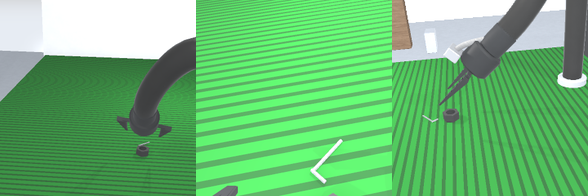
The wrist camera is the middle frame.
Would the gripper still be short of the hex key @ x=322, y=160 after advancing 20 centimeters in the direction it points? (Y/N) N
